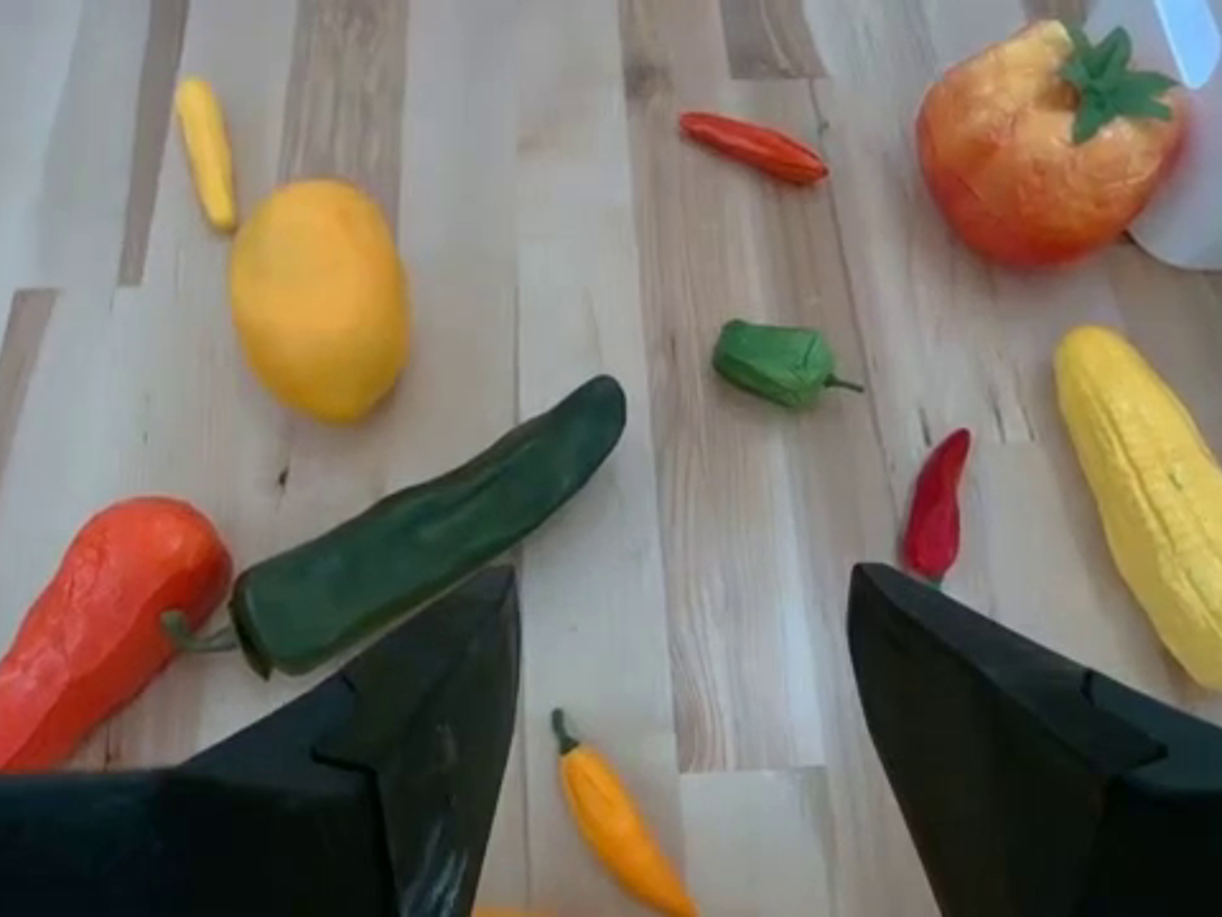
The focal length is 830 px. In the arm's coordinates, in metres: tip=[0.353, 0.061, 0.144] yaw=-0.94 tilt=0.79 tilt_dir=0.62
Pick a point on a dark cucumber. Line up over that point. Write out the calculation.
Dark cucumber: at (434, 520)
Going straight down, the gripper lands at: (641, 733)
Gap right in the picture ≈ -0.058 m
Gap up in the picture ≈ 0.054 m
Picture right, in the arm's axes = (cos(yaw), sin(yaw)) = (cos(-0.94), sin(-0.94)) = (0.590, -0.808)
Picture up, in the arm's axes = (-sin(yaw), cos(yaw)) = (0.808, 0.590)
Move = gap right * picture right + gap up * picture up = -0.058 * (0.590, -0.808) + 0.054 * (0.808, 0.590) = (0.009, 0.079) m
New position = tip + move = (0.353, 0.061) + (0.009, 0.079) = (0.362, 0.140) m
Length of the move = sqrt(0.009^2 + 0.079^2) = 0.080 m
Lined up before moving (within 0.02 m)? 0.080 >= 0.02, so no
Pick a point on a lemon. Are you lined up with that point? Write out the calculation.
Lemon: at (322, 294)
Going straight down, the gripper lands at: (641, 733)
Gap right in the picture ≈ -0.091 m
Gap up in the picture ≈ 0.112 m
Picture right, in the arm's axes = (cos(yaw), sin(yaw)) = (cos(-0.94), sin(-0.94)) = (0.590, -0.808)
Picture up, in the arm's axes = (-sin(yaw), cos(yaw)) = (0.808, 0.590)
Move = gap right * picture right + gap up * picture up = -0.091 * (0.590, -0.808) + 0.112 * (0.808, 0.590) = (0.037, 0.140) m
New position = tip + move = (0.353, 0.061) + (0.037, 0.140) = (0.390, 0.201) m
Length of the move = sqrt(0.037^2 + 0.140^2) = 0.145 m
Lined up (within 0.02 m)? 0.145 >= 0.02, so no
